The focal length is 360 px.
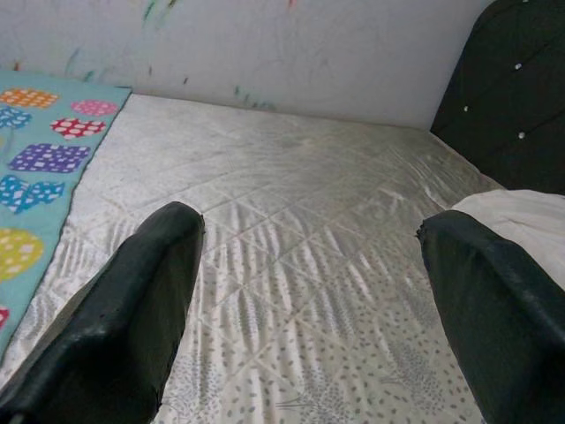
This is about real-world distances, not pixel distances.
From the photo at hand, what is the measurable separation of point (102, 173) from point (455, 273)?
872 millimetres

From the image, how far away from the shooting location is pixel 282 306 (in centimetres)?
58.7

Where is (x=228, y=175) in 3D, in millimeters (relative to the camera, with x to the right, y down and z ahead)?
(-141, -91, 923)

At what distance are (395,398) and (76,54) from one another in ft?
4.574

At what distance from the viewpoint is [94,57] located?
4.041 ft

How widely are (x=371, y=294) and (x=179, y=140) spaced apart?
2.318ft

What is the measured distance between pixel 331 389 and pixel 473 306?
0.466 meters

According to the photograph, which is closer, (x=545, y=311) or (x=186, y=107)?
(x=545, y=311)

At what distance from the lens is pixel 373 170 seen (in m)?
1.144

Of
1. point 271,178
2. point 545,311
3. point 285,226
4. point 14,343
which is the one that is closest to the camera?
point 545,311

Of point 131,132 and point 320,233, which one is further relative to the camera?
point 131,132

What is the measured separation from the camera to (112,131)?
100.5 cm

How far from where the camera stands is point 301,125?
4.466 feet

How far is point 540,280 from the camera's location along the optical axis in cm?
6.5

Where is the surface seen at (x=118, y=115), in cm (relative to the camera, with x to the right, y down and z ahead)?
(-51.3, -29.8, 110.2)

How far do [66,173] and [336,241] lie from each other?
0.623 meters

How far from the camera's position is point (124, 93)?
1.252m

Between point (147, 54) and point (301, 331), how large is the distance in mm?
1155

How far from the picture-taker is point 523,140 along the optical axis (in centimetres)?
121.4

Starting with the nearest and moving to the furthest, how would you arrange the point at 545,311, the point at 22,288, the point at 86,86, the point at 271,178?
the point at 545,311 < the point at 22,288 < the point at 271,178 < the point at 86,86

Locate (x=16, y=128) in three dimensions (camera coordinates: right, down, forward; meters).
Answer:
(-0.681, -0.210, 0.898)

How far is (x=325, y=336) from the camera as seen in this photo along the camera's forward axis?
0.554 meters

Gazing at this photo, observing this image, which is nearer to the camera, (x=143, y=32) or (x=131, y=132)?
(x=131, y=132)
